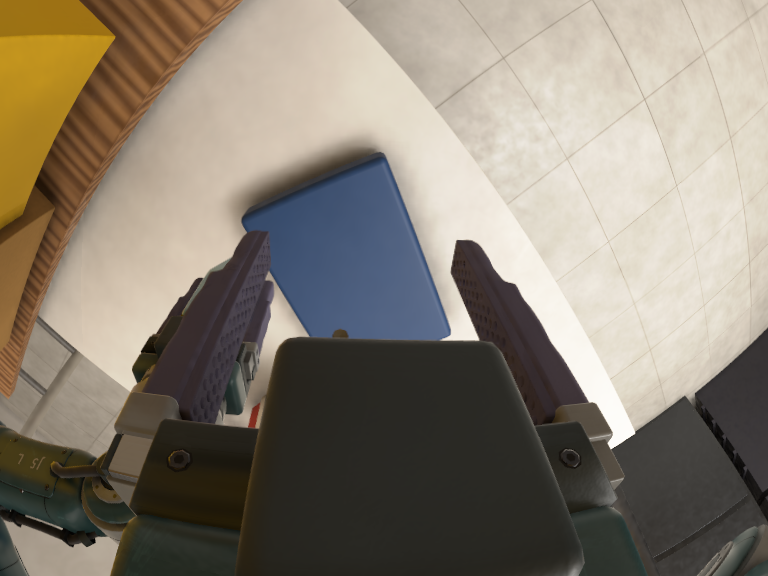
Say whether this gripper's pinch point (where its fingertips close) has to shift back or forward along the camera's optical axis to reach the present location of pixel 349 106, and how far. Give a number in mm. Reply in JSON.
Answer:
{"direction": "forward", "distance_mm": 311}

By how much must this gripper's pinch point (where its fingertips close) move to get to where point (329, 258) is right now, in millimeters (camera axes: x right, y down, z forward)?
(-68, -26, 373)

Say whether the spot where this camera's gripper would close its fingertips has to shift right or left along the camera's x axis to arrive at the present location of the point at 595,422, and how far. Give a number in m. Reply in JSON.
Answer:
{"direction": "right", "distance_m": 0.059}

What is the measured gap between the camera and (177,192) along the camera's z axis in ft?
1.700

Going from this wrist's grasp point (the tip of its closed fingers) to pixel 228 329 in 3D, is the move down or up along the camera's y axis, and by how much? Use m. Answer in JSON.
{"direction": "down", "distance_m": 0.028}

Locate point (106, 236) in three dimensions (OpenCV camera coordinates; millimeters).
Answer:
(-477, -89, 540)

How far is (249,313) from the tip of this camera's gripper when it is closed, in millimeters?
60

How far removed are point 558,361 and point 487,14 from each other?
148.0cm

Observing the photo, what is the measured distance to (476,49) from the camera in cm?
119.5

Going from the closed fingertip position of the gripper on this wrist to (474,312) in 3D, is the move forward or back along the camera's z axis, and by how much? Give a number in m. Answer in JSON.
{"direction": "back", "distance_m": 0.028}

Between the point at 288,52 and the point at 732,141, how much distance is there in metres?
2.261

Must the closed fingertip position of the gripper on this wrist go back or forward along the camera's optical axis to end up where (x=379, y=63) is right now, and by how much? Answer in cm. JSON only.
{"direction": "forward", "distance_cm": 28.3}

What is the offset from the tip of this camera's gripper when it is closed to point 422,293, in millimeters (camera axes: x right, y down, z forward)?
(68, 24, 414)

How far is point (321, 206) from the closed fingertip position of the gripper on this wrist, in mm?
353

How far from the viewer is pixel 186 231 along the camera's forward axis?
552mm

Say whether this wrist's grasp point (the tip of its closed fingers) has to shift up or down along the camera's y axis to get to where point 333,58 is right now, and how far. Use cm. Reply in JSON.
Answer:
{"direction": "up", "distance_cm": 28.6}

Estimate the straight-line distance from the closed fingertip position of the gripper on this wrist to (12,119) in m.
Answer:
0.365

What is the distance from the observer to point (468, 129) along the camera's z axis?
4.453 ft

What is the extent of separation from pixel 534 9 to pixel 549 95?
1.157 ft

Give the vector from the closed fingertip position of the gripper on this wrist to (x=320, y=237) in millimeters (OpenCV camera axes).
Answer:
(-78, -54, 356)
